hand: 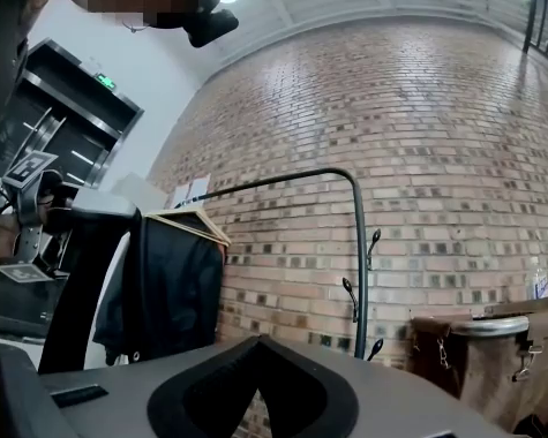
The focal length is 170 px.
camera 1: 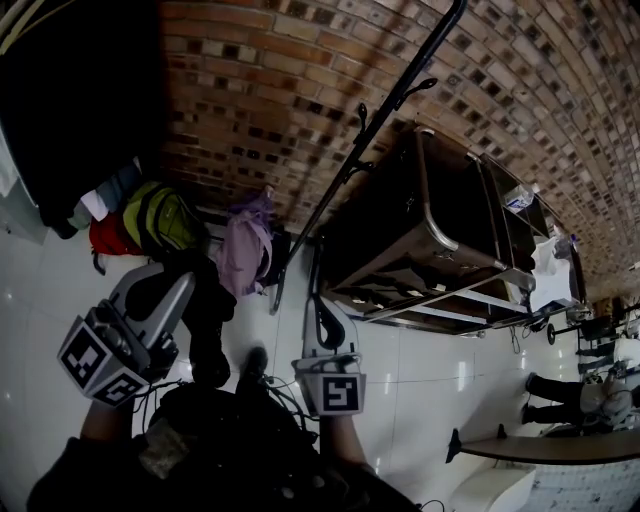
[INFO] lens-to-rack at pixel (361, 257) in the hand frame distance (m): 0.45
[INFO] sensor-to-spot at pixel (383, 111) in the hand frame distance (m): 0.97
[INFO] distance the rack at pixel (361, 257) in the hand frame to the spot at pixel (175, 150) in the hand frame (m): 2.48
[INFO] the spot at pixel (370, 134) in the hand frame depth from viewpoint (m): 0.92
